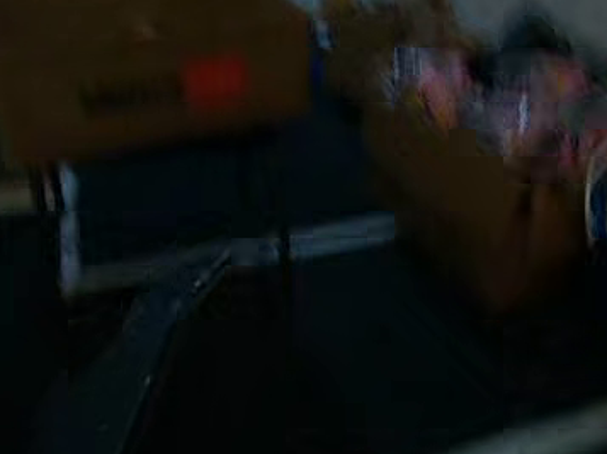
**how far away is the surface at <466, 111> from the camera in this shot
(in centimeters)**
119.9 centimeters.

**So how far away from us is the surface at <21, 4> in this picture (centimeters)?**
108.2 centimeters.

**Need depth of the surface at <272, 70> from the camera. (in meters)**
1.006 meters.

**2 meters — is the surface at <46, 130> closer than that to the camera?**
Yep.

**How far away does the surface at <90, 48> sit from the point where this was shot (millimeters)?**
885 millimeters.

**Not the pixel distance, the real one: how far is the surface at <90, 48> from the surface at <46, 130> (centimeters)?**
12.0 centimeters.

